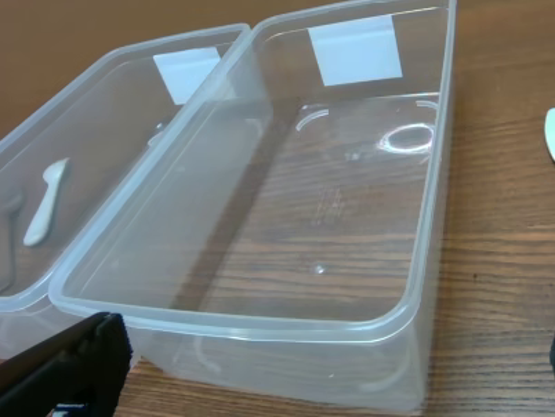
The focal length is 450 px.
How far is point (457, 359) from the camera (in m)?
0.237
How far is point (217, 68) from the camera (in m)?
0.368
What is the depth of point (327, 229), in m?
0.335
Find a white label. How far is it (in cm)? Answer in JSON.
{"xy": [354, 54], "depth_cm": 42.9}
